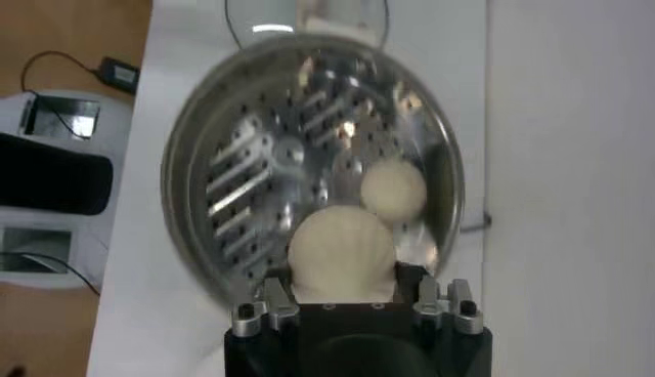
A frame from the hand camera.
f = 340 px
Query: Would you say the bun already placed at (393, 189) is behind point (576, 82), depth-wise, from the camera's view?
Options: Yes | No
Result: No
